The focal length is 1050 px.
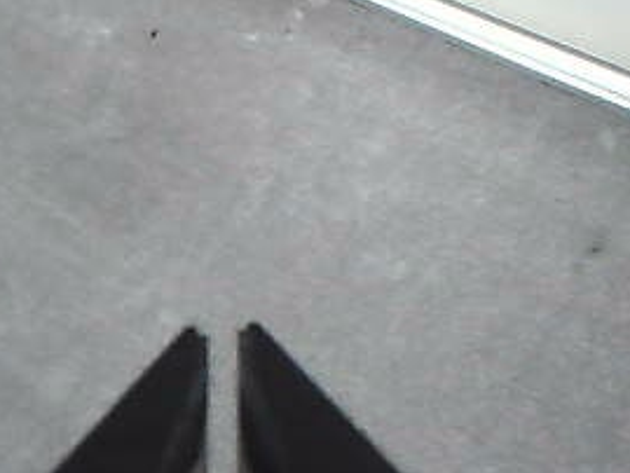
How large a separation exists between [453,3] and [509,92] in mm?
44

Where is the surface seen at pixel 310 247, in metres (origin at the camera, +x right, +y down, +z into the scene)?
(-0.002, 0.004, 0.389)

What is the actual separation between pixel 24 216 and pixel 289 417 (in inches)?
13.06

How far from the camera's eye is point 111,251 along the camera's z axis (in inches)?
15.73

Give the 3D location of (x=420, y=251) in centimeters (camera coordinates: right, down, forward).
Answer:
(3.7, 0.5, 38.3)

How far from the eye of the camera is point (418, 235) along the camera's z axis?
1.263 ft

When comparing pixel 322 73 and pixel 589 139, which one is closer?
pixel 589 139

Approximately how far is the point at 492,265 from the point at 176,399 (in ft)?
0.94

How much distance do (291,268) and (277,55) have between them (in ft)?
0.30

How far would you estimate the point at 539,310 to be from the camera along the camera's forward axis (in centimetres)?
37.0

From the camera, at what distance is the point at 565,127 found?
0.39 m

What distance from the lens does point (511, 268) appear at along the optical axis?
0.38 metres

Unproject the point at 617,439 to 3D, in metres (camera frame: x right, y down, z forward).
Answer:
(0.093, 0.062, 0.352)

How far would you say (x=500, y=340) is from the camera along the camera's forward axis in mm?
368

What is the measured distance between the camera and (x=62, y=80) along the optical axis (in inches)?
16.98

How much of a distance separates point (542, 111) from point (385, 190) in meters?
0.07

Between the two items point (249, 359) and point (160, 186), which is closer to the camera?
point (249, 359)

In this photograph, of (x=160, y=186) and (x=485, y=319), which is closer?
(x=485, y=319)

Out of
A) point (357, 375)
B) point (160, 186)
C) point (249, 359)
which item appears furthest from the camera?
point (160, 186)

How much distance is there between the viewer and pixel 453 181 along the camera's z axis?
390mm

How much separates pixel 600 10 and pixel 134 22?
0.644ft

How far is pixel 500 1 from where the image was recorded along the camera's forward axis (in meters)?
0.36

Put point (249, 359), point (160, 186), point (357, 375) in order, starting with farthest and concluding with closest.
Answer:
1. point (160, 186)
2. point (357, 375)
3. point (249, 359)
